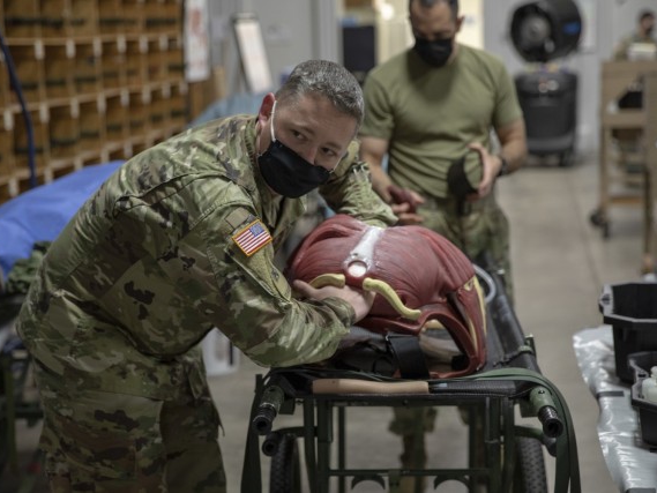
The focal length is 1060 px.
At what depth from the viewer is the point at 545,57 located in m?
10.0

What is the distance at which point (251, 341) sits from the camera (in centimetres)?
191

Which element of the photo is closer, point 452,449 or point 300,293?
point 300,293

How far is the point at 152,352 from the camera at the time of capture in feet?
7.36

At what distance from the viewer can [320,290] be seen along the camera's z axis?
2164mm

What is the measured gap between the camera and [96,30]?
6.83 m

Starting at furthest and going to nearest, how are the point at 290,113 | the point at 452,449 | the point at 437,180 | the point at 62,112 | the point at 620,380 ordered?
the point at 62,112, the point at 452,449, the point at 437,180, the point at 620,380, the point at 290,113

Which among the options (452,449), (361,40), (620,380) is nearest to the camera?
(620,380)

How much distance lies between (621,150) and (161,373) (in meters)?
7.37

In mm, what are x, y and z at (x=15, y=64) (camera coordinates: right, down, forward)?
(-1750, -1020, 5928)

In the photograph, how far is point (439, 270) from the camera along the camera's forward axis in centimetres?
230

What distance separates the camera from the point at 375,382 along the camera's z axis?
6.74 ft

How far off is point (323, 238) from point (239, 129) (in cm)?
39

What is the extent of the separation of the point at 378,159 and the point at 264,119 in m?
1.41

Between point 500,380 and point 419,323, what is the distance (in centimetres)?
22

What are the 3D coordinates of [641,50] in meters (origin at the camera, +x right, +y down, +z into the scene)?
(2.34, -1.47, 7.99)

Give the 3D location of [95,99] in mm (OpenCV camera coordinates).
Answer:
(-1492, -938, 6786)

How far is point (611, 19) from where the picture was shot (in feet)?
36.2

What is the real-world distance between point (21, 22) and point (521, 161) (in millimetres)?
3337

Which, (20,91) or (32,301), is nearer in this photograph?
(32,301)

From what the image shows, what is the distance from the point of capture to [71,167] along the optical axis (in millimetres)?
6507

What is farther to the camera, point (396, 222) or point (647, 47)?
point (647, 47)

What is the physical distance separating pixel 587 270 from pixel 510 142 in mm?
3461
